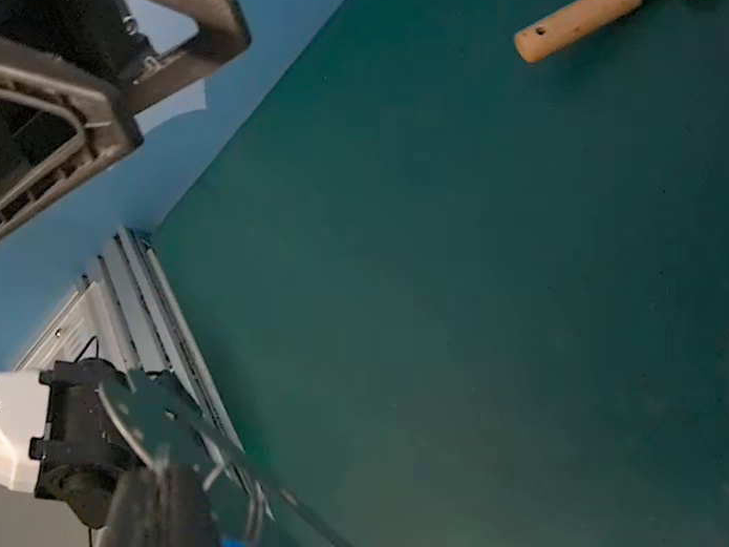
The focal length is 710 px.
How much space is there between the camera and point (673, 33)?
0.521 metres

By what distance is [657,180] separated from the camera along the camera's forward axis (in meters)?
0.491

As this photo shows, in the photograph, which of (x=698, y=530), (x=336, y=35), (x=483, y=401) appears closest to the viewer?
(x=698, y=530)

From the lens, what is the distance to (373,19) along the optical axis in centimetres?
69.7

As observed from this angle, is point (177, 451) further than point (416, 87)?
No

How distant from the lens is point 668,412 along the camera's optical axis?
0.444 metres

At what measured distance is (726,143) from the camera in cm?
47.9

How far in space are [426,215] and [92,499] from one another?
30.1 cm

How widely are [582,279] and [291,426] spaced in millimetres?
222

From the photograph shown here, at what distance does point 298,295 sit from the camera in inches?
24.17

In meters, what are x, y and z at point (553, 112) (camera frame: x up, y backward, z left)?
(0.110, -0.547, -0.127)

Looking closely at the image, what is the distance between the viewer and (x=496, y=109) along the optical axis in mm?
575

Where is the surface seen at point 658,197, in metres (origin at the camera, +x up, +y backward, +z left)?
(0.048, -0.488, -0.164)

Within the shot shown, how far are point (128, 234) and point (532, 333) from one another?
0.471 m

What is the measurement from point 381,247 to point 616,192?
164 mm

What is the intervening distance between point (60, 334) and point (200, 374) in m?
0.250

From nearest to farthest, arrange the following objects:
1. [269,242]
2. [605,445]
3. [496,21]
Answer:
[605,445]
[496,21]
[269,242]

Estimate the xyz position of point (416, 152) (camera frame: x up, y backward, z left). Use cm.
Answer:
(9.3, -60.3, -3.9)

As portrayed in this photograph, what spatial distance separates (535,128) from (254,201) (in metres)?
0.266

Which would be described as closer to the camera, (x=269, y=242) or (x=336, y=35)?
(x=269, y=242)

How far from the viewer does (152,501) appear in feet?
0.287

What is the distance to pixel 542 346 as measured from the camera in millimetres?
491

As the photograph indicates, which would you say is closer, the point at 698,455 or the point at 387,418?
the point at 698,455
